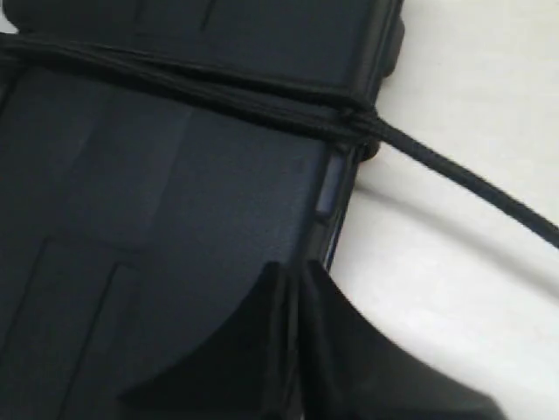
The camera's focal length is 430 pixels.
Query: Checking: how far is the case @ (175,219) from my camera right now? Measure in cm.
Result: 17.5cm
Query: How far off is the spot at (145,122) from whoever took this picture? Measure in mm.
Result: 194mm
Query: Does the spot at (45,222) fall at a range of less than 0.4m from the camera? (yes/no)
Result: yes
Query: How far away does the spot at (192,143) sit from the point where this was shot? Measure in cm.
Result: 18.4cm
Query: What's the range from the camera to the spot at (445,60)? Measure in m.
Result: 0.230m
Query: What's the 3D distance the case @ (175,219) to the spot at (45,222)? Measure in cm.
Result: 6.3cm
